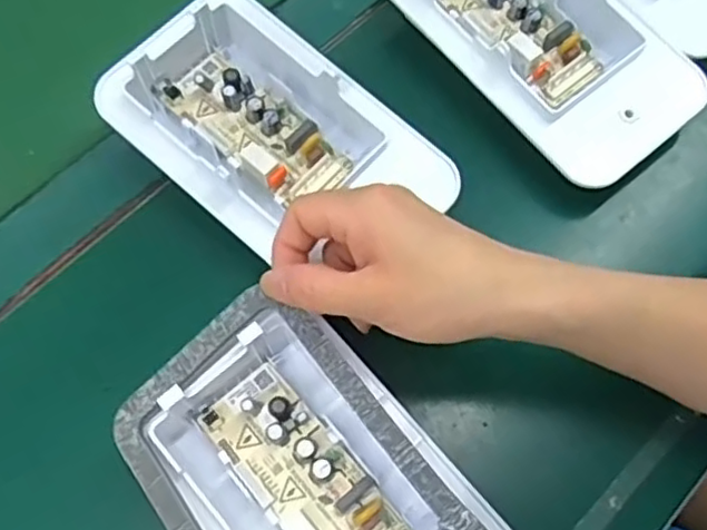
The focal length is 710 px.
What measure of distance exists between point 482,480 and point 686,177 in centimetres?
23.5

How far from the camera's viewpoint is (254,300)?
1.025ft

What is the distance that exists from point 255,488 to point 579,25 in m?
0.311

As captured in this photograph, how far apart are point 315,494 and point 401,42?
0.817 feet

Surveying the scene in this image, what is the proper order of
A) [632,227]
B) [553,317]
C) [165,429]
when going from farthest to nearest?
1. [632,227]
2. [165,429]
3. [553,317]

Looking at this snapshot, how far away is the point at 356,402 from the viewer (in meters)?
0.288

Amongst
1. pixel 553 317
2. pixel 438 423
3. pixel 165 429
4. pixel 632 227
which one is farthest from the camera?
pixel 438 423

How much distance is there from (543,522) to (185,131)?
1.097 ft

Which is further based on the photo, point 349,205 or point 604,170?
point 604,170

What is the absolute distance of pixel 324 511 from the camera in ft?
1.031

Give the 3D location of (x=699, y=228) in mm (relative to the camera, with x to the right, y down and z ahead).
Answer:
(188, -20, 377)

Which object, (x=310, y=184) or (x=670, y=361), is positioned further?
(x=310, y=184)

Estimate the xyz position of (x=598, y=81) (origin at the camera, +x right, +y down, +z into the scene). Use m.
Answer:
(0.135, -0.100, 0.385)

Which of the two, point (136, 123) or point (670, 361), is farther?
point (136, 123)

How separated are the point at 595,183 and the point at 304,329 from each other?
0.169 m

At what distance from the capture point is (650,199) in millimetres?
380

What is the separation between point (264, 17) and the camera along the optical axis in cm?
38.6

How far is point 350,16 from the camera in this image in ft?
1.416

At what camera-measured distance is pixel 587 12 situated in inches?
15.85

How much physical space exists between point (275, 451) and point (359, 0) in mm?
270

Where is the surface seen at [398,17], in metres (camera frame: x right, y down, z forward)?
(0.026, -0.140, 0.404)

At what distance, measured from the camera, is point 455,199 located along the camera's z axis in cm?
36.6

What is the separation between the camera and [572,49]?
39.3 cm
